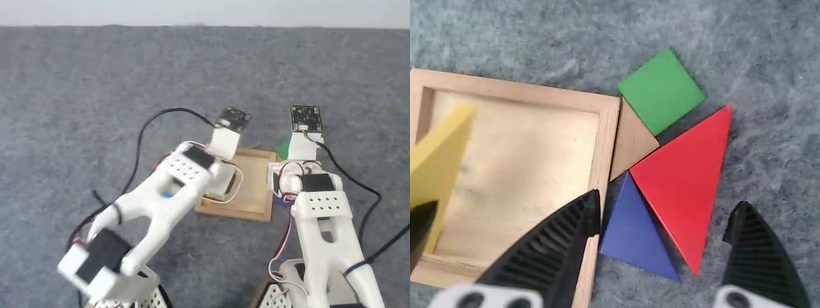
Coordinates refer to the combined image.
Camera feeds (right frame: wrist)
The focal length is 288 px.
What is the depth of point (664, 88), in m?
0.16
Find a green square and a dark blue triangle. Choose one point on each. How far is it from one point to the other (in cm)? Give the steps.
Green square: pixel (661, 92), depth ≈ 16.1 cm
Dark blue triangle: pixel (634, 232), depth ≈ 15.9 cm
Gap across the image ≈ 7.9 cm
Depth gap = 16.1 − 15.9 = 0.2 cm
Distance = √(gap across the image² + depth gap²) = √(7.9² + 0.2²) = 7.9 cm
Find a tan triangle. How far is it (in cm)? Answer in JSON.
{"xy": [631, 137], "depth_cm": 16.5}
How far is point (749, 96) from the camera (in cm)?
16.5
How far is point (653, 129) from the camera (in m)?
0.16
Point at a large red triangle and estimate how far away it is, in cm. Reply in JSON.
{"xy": [685, 186], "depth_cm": 15.8}
